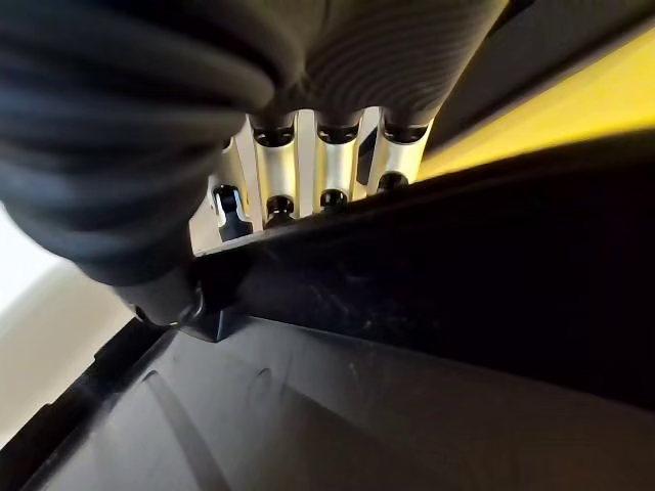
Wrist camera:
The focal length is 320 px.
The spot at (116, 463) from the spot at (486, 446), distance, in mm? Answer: 136 mm
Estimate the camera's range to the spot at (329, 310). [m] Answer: 0.094 m
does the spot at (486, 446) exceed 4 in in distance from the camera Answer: No
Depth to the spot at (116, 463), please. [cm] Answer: 12.7 cm
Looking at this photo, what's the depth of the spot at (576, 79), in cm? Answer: 17.0 cm
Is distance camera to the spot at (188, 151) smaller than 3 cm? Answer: No
